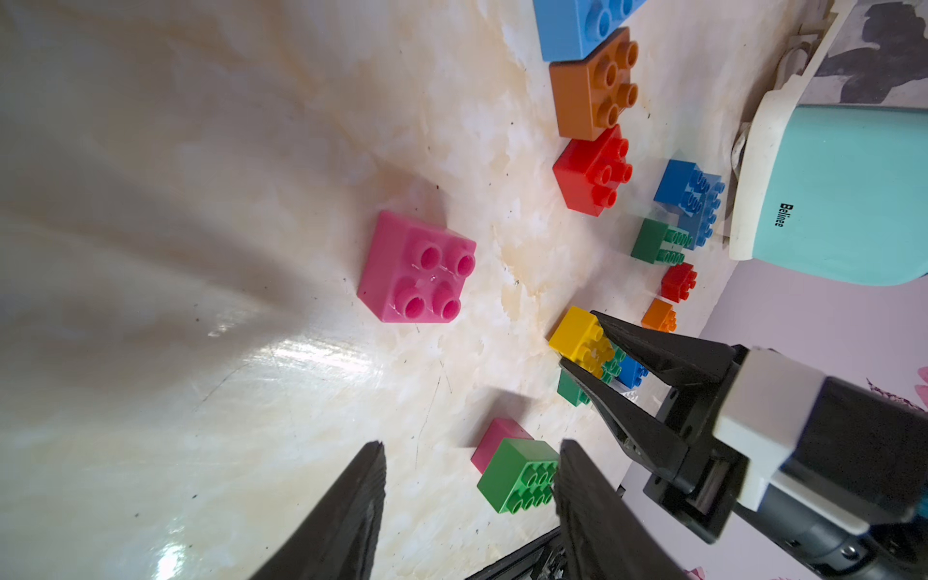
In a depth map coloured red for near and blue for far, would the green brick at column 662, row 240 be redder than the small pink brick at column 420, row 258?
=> no
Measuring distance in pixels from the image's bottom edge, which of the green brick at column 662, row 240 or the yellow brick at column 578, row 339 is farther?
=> the green brick
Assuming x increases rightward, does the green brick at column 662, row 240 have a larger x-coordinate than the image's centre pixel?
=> yes
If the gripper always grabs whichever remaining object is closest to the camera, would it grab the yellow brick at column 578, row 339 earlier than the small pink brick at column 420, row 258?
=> no
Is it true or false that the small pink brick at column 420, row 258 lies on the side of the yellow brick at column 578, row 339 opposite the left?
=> false
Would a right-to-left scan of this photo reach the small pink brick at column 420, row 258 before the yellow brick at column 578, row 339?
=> no
